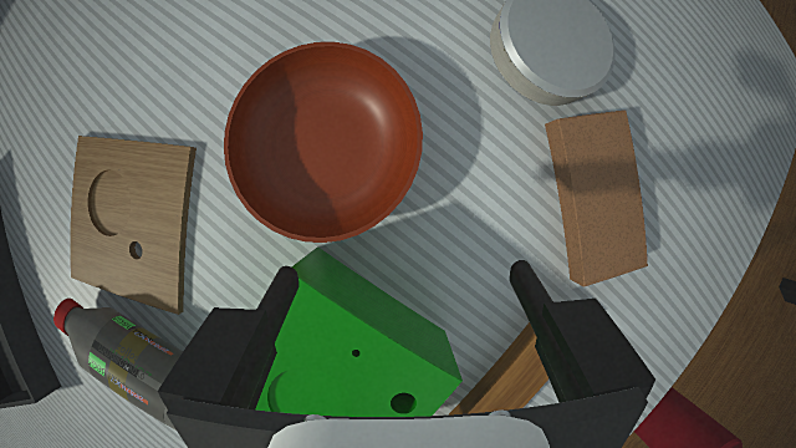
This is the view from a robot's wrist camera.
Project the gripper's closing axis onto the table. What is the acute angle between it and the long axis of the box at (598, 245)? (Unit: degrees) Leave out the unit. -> 80
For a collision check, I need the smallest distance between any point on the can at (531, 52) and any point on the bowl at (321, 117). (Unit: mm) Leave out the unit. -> 66
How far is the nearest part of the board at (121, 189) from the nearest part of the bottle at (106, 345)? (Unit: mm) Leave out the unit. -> 12
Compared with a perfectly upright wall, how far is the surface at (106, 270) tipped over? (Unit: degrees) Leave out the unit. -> 90
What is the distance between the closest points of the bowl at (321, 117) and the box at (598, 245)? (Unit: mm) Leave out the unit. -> 90
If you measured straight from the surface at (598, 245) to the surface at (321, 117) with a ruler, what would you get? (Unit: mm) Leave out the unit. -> 204
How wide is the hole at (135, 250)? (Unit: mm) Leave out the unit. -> 14
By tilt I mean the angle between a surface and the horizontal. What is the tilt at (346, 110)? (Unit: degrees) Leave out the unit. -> 0
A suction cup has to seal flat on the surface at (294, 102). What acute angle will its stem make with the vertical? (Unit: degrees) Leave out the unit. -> 26
